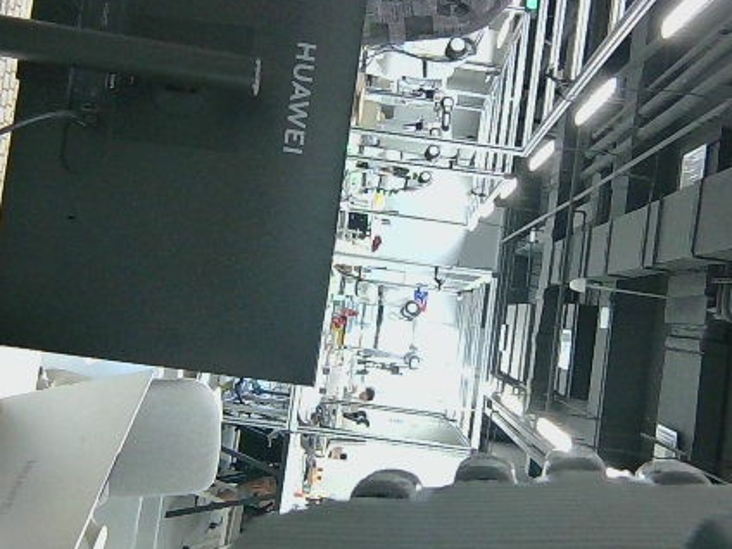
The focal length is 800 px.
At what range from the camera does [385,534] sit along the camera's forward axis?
0.103m

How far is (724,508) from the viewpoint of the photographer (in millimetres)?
111

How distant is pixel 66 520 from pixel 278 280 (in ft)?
1.104

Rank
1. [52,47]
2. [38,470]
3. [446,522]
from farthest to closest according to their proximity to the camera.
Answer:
1. [38,470]
2. [52,47]
3. [446,522]

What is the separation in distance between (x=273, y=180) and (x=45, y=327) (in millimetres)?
256

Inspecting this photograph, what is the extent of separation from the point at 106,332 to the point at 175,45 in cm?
27.1

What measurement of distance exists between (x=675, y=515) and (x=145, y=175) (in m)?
0.704

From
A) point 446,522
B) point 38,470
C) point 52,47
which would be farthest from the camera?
point 38,470

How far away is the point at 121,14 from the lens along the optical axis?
76.1 cm

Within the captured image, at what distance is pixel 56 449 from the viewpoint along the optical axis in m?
0.891

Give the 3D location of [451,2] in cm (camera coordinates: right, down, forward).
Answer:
(14.0, -44.6, 130.5)

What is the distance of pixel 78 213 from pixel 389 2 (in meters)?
0.728

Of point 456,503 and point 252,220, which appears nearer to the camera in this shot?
point 456,503

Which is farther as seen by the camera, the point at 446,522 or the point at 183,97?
the point at 183,97

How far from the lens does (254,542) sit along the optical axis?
4.05 inches

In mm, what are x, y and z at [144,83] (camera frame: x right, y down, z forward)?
(-205, -177, 755)

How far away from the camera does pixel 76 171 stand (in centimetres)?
76.1

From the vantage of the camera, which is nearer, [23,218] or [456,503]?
[456,503]

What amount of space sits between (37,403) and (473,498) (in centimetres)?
93.4

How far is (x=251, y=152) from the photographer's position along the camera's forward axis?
746mm

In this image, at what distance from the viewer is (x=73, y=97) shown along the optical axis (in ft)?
2.480

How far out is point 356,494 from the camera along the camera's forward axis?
12.8 centimetres

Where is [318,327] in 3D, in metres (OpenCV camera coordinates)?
(-0.043, 0.048, 0.741)
